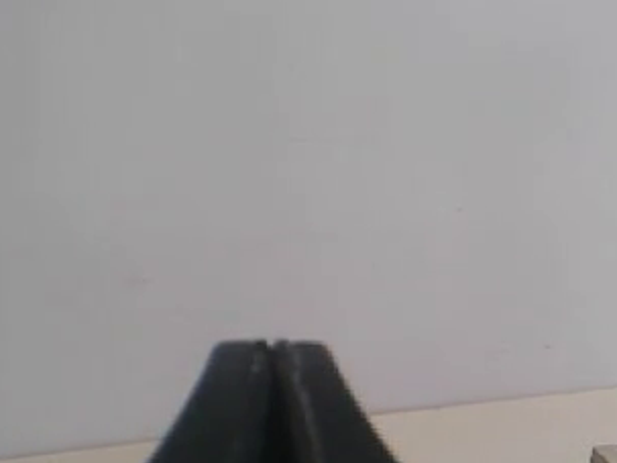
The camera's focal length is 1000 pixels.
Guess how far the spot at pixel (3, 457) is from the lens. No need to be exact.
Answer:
0.70 m
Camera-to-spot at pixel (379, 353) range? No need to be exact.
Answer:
0.77 m
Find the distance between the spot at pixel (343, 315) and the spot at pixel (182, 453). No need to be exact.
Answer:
0.66 m
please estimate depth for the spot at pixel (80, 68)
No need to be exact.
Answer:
0.62 m
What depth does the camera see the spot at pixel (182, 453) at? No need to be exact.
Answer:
0.09 m
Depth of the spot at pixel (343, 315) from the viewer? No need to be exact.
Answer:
0.75 m
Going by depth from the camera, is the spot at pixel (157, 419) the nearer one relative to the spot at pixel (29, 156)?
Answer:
no
